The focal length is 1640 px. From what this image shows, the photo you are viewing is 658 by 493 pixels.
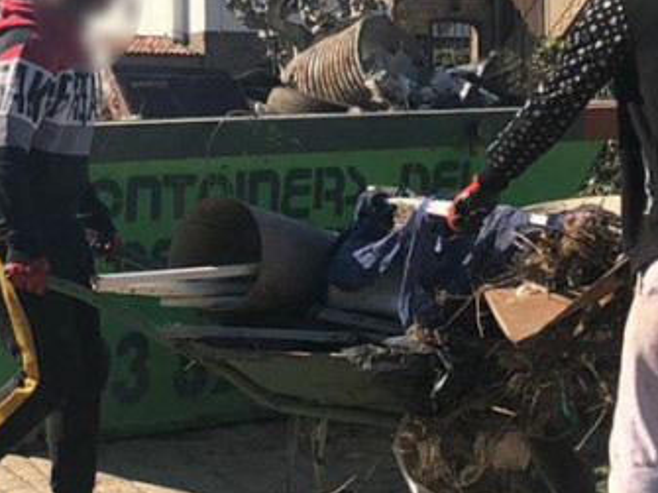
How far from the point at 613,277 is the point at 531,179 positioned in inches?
123

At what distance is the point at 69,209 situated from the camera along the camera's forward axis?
4.95 metres

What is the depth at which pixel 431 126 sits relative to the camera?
264 inches

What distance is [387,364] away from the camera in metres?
4.25

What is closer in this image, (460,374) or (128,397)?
(460,374)

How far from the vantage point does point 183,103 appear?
7.48 m

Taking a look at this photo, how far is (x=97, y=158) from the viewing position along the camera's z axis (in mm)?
5837

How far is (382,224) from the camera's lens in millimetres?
5085

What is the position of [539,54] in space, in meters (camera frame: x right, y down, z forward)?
(2.66, -2.45, 20.88)

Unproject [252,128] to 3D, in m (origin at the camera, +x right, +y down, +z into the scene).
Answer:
(-0.29, -0.45, 6.24)

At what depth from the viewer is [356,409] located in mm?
4504

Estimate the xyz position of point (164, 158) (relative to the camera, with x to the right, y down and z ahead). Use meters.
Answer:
(-0.61, -0.33, 6.03)

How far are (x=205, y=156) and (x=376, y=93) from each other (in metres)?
1.15

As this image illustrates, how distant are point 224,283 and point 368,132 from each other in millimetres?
1669

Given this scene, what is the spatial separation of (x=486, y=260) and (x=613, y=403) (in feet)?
1.67

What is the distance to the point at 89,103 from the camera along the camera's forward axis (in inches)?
195

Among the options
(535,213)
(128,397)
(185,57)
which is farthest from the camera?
(185,57)

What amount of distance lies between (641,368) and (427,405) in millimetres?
964

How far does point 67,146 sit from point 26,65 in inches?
11.1

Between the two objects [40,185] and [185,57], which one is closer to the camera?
[40,185]

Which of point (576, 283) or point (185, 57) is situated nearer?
point (576, 283)

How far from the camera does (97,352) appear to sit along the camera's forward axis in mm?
4991

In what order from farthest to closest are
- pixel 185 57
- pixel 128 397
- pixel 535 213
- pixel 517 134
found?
pixel 185 57
pixel 128 397
pixel 535 213
pixel 517 134
